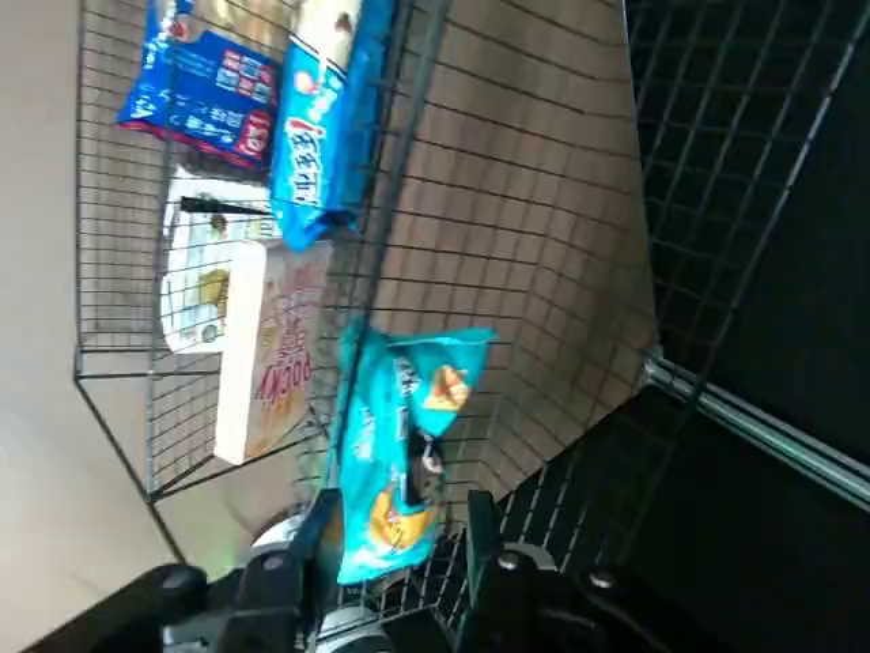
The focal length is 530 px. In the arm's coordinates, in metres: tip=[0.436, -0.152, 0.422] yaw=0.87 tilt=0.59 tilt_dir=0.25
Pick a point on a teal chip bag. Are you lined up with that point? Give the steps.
Teal chip bag: at (415, 384)
Going straight down, the gripper lands at: (348, 425)
Offset right in the picture: about 0.022 m
Offset up in the picture: about 0.019 m
Picture right, in the arm's axes = (cos(yaw), sin(yaw)) = (cos(0.87), sin(0.87)) = (0.645, 0.764)
Picture up, in the arm's axes = (-sin(yaw), cos(yaw)) = (-0.764, 0.645)
Move = offset right * picture right + offset up * picture up = 0.022 * (0.645, 0.764) + 0.019 * (-0.764, 0.645) = (0.000, 0.029) m
Target = tip + move = (0.436, -0.152) + (0.000, 0.029) = (0.436, -0.123) m
Length of the move = sqrt(0.000^2 + 0.029^2) = 0.029 m
Lined up (within 0.02 m)? 0.029 >= 0.02, so no
